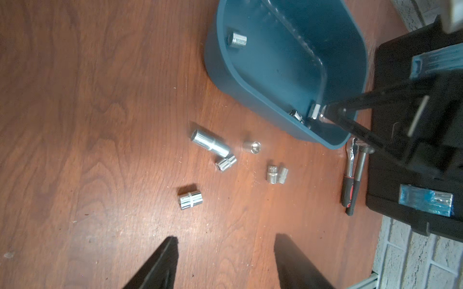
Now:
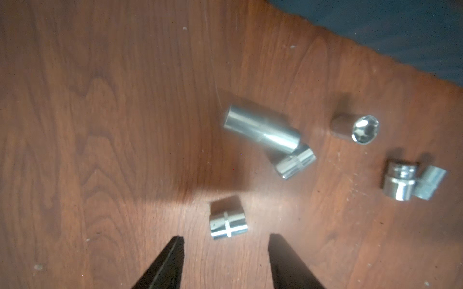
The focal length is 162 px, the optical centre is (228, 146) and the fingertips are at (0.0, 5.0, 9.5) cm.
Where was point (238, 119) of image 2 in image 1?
[201, 137]
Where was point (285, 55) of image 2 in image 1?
[222, 109]
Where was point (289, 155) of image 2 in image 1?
[224, 158]
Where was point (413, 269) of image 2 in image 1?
[284, 227]
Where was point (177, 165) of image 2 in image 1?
[159, 162]
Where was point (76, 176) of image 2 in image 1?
[80, 166]
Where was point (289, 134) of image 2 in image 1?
[225, 147]
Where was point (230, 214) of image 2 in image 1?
[192, 193]
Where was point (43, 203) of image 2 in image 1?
[39, 188]
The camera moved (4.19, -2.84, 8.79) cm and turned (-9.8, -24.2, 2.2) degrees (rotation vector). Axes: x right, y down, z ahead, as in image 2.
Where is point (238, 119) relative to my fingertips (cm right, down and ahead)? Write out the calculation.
In image 1: (201, 137)
Lens distortion: small
Corrected for the turn = (201, 137) rotated by (9.8, 24.2, -2.2) degrees = (270, 108)
Shift in x = 270 - 238 = 32 px
Pixels from centre = 270 - 228 = 42 px
Depth = (focal length * move right - pixels from centre * move ahead) / shift = (162 * 4.19 - 42 * 8.79) / 32 = (678.78 - 369.18) / 32 = 309.6 / 32 = 9.7 cm
Right of the camera = (x - centre x) * depth / focal length = (238 - 228) * 9.7 / 162 = 0.6 cm
Down from the camera = (y - centre y) * depth / focal length = (119 - 146) * 9.7 / 162 = -1.6 cm
Offset = (right, down, depth) - fingertips = (0.6, -1.6, 9.7) - (0.0, 5.0, 9.5) = (0.6, -6.6, 0.2) cm
Between the fingers? no
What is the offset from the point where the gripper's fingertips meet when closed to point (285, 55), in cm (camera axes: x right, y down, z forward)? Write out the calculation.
In image 1: (222, 109)
Lens distortion: small
Corrected for the turn = (222, 109) rotated by (9.8, 24.2, -2.2) degrees = (293, 73)
Shift in y = 73 - 55 = 18 px
Pixels from centre = 73 - 146 = -73 px
Depth = (focal length * move down - pixels from centre * move ahead) / shift = (162 * (-2.84) - (-73) * 8.79) / 18 = (-460.08 - (-641.67)) / 18 = 181.59 / 18 = 10.1 cm
Right of the camera ≈ 3.5 cm
Down from the camera ≈ -5.3 cm
Offset = (right, down, depth) - fingertips = (3.5, -5.3, 10.1) - (0.0, 5.0, 9.5) = (3.5, -10.3, 0.6) cm
Between the fingers? no
